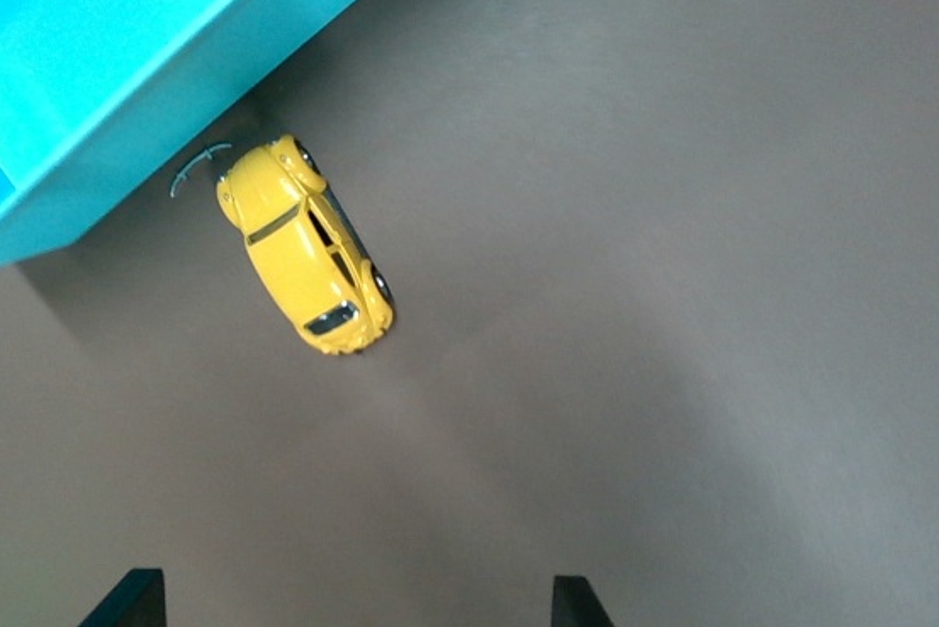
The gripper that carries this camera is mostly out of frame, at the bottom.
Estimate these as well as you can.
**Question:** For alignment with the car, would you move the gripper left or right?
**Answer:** Left

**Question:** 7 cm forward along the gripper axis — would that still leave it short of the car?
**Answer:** Yes

